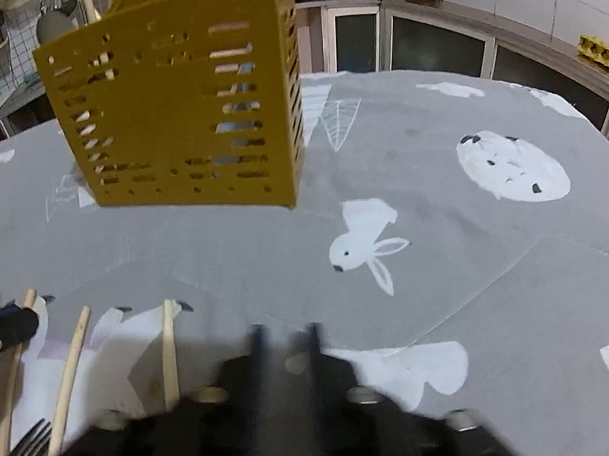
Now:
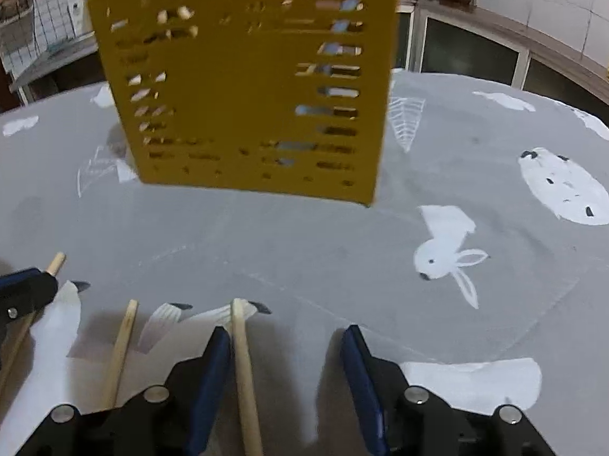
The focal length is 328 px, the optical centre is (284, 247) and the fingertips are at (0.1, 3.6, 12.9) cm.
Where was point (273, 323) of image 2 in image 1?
[195, 319]
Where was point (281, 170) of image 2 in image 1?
[208, 183]
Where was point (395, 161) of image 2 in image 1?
[324, 162]
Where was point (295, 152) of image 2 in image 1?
[217, 166]
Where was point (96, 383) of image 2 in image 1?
[58, 378]
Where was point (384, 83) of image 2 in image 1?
[283, 96]
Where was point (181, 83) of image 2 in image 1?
[118, 117]
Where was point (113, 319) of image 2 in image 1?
[70, 323]
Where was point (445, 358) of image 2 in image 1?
[357, 345]
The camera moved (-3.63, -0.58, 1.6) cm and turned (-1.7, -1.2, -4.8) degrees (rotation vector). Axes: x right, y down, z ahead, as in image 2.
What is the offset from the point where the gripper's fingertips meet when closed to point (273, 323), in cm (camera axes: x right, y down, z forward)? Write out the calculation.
Match in image 1: (195, 319)
Lens distortion: small
Without the rotation = (195, 319) rotated by (1.7, 1.2, 4.8) degrees = (198, 301)
Parallax in x = 198 - 273 = -75 px
Pixels from centre = 198 - 284 = -86 px
Depth = (focal length · move right - pixels from centre · move ahead) / parallax = (328 · (-3.63) - (-86) · 1.6) / (-75) = (-1190.64 - (-137.6)) / (-75) = -1053.04 / (-75) = 14.0 cm
Right of the camera = (x - centre x) · depth / focal length = (273 - 284) · 14.0 / 328 = -0.5 cm
Down from the camera = (y - centre y) · depth / focal length = (323 - 247) · 14.0 / 328 = 3.2 cm
From the fingertips = (right, down, depth) - fingertips = (-0.5, 3.2, 14.0) - (0.1, 3.6, 12.9) = (-0.6, -0.4, 1.1) cm
Would the fingertips close on that exact spot? maybe
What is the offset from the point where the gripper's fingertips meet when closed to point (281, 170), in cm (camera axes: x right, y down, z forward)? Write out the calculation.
Match in image 1: (208, 183)
Lens distortion: small
Without the rotation = (208, 183) rotated by (1.7, 1.2, 4.8) degrees = (221, 167)
Parallax in x = 221 - 281 = -60 px
Pixels from centre = 221 - 284 = -63 px
Depth = (focal length · move right - pixels from centre · move ahead) / parallax = (328 · (-3.63) - (-63) · 1.6) / (-60) = (-1190.64 - (-100.8)) / (-60) = -1089.84 / (-60) = 18.2 cm
Right of the camera = (x - centre x) · depth / focal length = (281 - 284) · 18.2 / 328 = -0.2 cm
Down from the camera = (y - centre y) · depth / focal length = (170 - 247) · 18.2 / 328 = -4.3 cm
From the fingertips = (right, down, depth) - fingertips = (-0.2, -4.3, 18.2) - (0.1, 3.6, 12.9) = (-0.3, -7.9, 5.3) cm
Would the fingertips close on that exact spot? no
